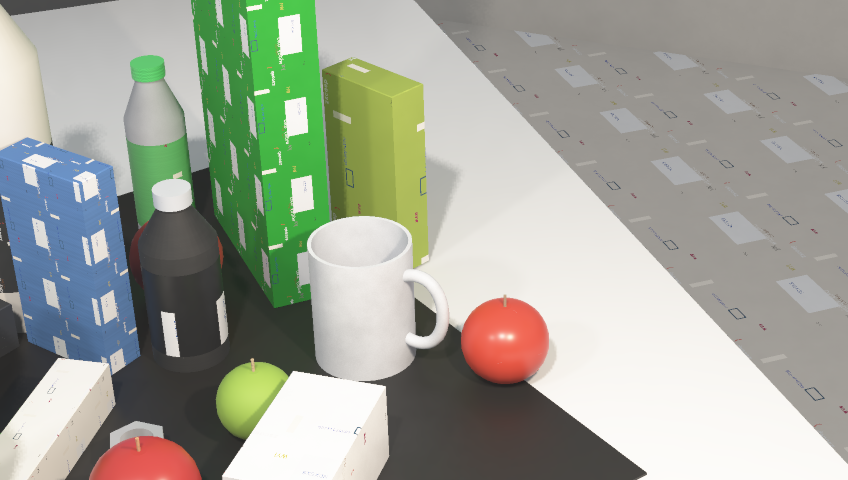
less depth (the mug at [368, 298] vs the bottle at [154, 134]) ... The mug.
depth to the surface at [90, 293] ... 3.9 feet.
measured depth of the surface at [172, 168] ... 4.5 feet.
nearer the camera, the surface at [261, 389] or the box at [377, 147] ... The surface at [261, 389].
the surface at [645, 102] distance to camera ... 12.0 feet.
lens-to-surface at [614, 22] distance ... 12.9 feet.
